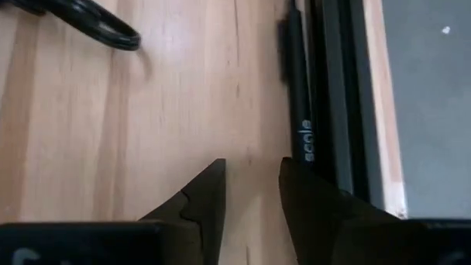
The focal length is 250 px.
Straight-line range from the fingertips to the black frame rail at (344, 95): two inches.
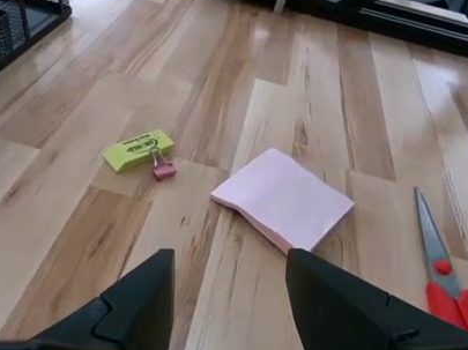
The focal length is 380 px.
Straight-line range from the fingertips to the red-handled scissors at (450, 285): eight inches.
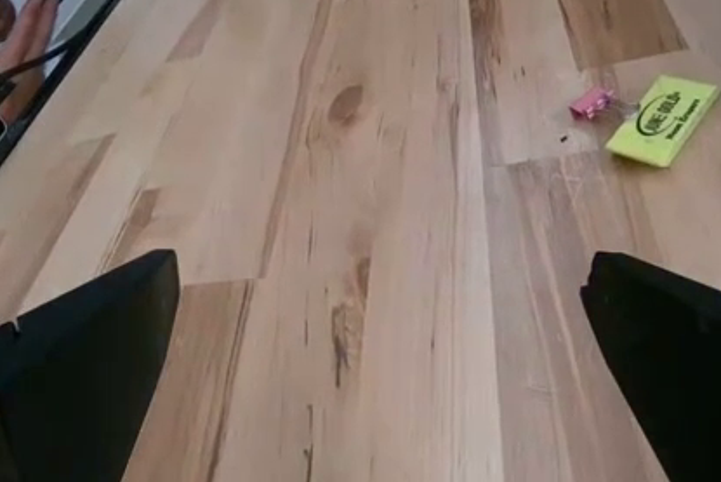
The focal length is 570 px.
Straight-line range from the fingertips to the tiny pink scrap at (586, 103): six inches.
